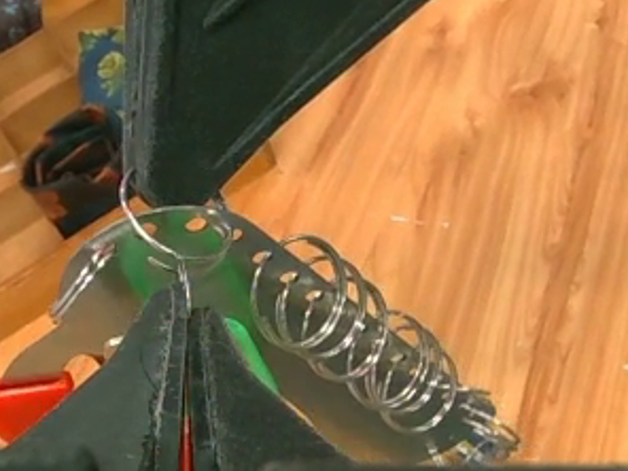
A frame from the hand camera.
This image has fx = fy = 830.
**Is it the spot at pixel 242,469 or the spot at pixel 438,26 that's closer to the camera? Reply in plain English.**
Between the spot at pixel 242,469 and the spot at pixel 438,26, the lens is nearest to the spot at pixel 242,469.

**Is it the spot at pixel 508,469 or the spot at pixel 26,278 that's closer to the camera? Reply in plain English.**
Between the spot at pixel 508,469 and the spot at pixel 26,278, the lens is nearest to the spot at pixel 508,469.

**Is it the spot at pixel 550,35 or the spot at pixel 253,15 that's closer to the camera? Reply in plain English.**
Between the spot at pixel 550,35 and the spot at pixel 253,15, the lens is nearest to the spot at pixel 253,15.

**From where this photo was taken, how far away is the spot at pixel 582,136, in cm? Reply in plain English.**
In camera coordinates, the spot at pixel 582,136 has a depth of 61.1 cm.

**Estimate, in the real 3D scene, the distance from the spot at pixel 242,469 to the spot at pixel 438,26. [cm] Reply in plain English.**
The straight-line distance between the spot at pixel 242,469 and the spot at pixel 438,26 is 66.8 cm.

